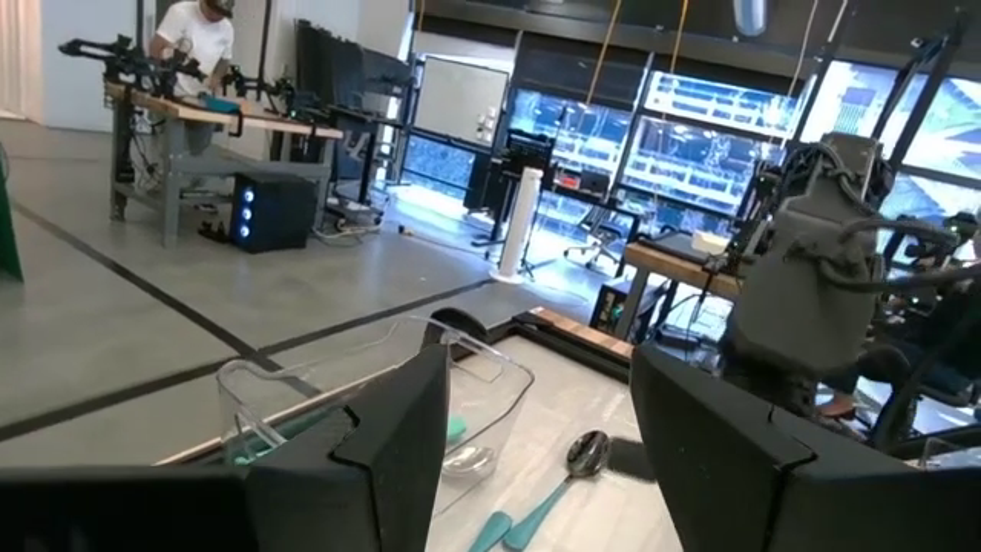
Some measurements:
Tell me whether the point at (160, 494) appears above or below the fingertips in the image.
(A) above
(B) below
B
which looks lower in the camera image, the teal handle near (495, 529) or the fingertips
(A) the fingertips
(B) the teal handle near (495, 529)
B
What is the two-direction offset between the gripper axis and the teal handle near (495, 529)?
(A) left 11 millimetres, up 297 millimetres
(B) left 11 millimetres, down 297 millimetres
B
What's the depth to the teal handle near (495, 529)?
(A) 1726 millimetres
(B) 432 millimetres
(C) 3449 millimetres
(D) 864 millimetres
B
